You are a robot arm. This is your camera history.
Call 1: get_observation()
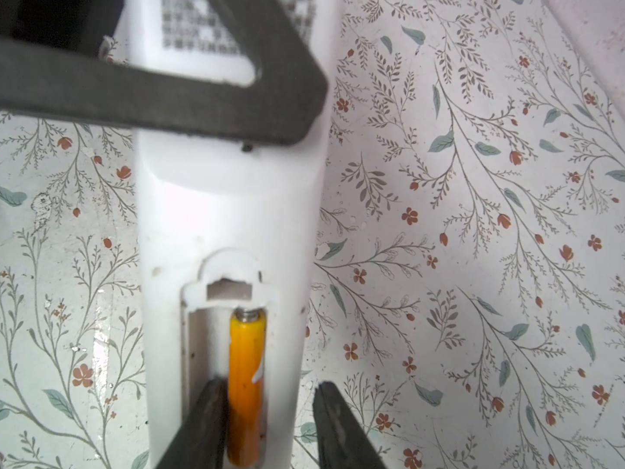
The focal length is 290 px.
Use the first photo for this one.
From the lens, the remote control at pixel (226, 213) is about 6.7 cm away.
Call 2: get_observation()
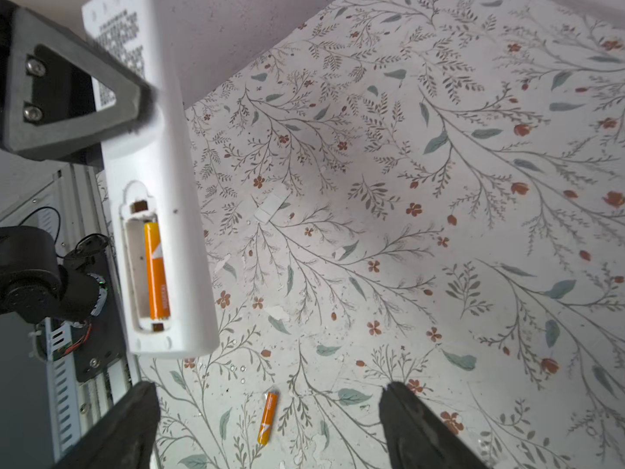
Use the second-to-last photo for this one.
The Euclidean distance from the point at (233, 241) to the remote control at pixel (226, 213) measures 0.7 cm.
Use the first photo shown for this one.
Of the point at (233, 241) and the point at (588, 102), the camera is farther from the point at (588, 102).
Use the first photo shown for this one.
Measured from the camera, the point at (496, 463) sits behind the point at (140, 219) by 21.3 cm.
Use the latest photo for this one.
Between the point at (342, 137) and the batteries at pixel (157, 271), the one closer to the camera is the batteries at pixel (157, 271).
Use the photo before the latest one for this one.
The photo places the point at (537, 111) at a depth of 38.4 cm.
